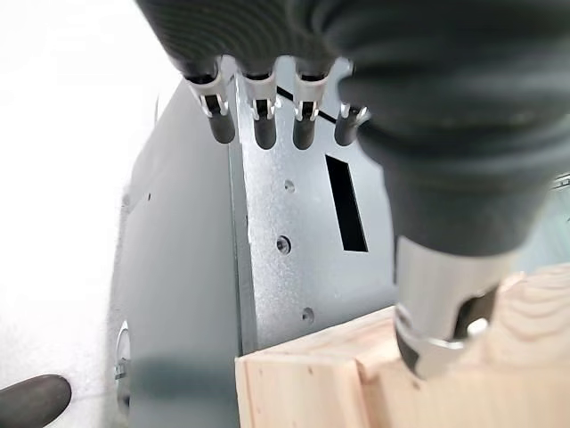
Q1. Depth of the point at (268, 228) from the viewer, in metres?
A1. Maybe 0.191 metres.

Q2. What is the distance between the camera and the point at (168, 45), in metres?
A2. Approximately 0.074 metres.

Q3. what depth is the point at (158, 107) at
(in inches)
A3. Roughly 26.6 inches from the viewpoint.

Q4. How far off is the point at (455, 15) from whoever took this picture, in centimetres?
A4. Approximately 4.1 centimetres.

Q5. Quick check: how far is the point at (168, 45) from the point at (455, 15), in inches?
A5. Roughly 2.7 inches in a straight line.

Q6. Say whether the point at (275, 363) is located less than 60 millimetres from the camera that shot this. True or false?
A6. False

